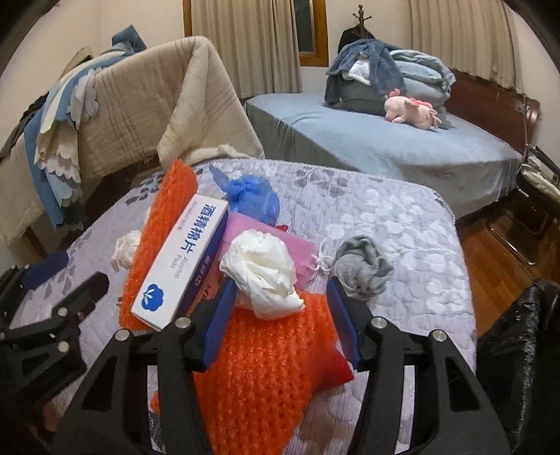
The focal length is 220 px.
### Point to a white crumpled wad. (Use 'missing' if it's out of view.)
(264,271)

